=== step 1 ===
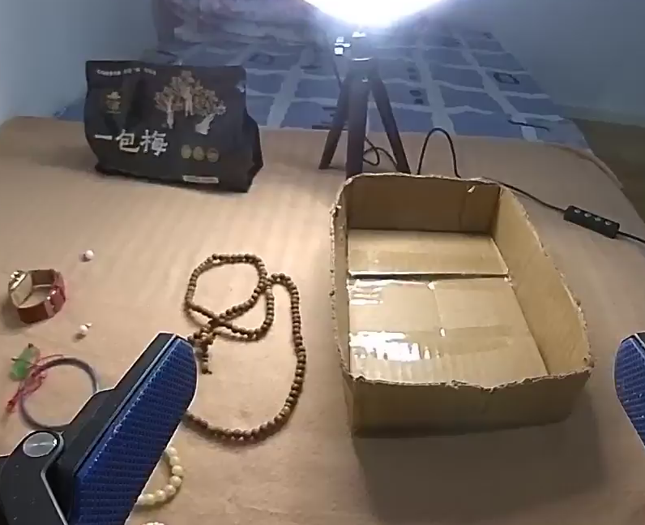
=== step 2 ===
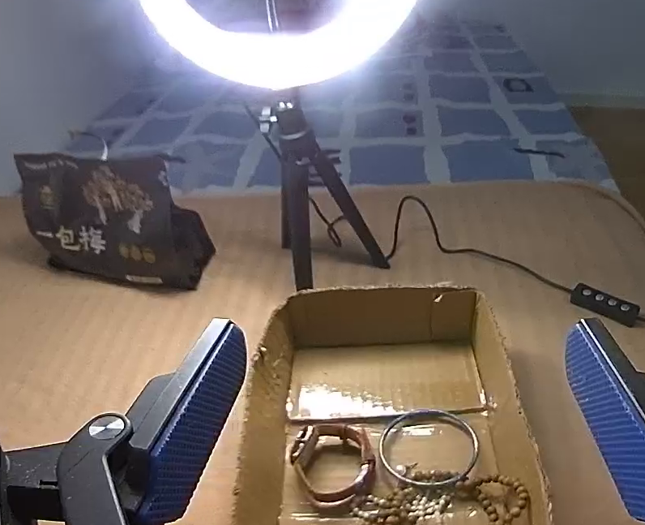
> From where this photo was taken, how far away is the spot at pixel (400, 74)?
~1.018 meters
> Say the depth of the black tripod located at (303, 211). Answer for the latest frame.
~0.436 meters
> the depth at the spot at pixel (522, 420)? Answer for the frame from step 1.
~0.316 meters
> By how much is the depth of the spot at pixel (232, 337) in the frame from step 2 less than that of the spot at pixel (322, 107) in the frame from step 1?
0.738 meters
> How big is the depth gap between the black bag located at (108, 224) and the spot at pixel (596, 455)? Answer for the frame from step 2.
~0.197 meters
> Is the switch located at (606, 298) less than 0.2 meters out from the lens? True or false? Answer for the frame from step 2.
false
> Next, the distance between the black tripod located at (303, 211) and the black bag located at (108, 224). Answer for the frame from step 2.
~0.230 meters
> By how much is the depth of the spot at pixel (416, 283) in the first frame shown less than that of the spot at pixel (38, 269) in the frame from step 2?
0.121 meters
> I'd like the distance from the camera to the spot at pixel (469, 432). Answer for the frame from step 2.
~0.346 meters
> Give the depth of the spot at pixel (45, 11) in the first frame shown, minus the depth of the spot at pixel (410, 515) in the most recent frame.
0.448 meters
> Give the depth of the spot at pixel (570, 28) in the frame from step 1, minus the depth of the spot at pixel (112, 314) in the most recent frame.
1.008 meters
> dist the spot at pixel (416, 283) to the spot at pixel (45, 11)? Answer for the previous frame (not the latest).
~0.824 meters
